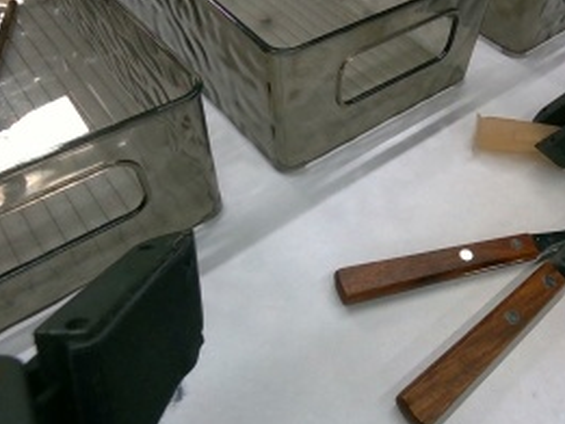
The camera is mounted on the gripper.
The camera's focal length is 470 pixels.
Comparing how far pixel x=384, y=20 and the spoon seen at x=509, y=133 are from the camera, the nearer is pixel x=384, y=20.
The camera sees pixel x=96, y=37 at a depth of 29.7 centimeters.
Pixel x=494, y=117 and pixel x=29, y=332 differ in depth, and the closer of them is pixel x=29, y=332.
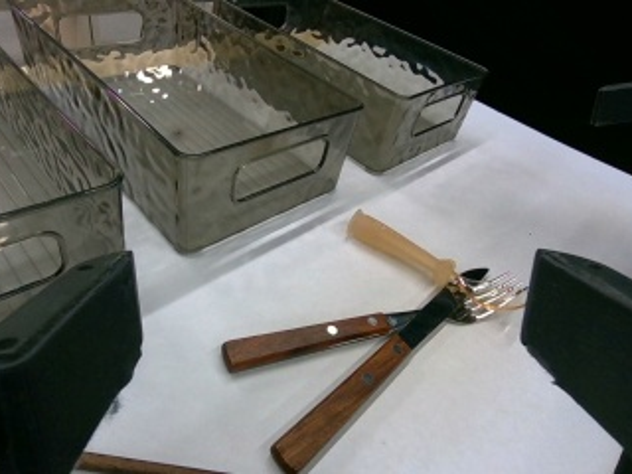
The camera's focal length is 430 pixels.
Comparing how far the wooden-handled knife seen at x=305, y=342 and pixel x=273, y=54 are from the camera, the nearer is the wooden-handled knife seen at x=305, y=342.
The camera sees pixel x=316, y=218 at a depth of 32.9 centimeters.
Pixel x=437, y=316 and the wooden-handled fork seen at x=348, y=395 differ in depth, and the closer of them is the wooden-handled fork seen at x=348, y=395.
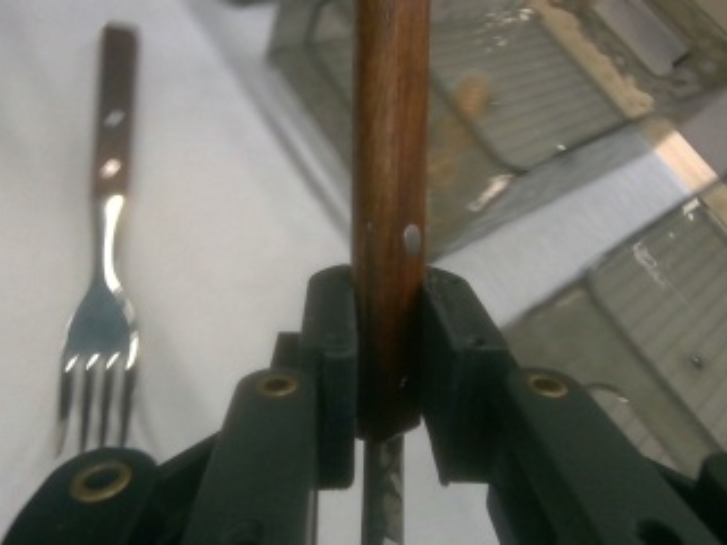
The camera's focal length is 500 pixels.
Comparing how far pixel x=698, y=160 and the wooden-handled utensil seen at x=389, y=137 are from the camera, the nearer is the wooden-handled utensil seen at x=389, y=137.
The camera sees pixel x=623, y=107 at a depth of 38.2 centimeters.
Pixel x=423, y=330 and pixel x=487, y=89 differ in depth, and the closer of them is pixel x=423, y=330.
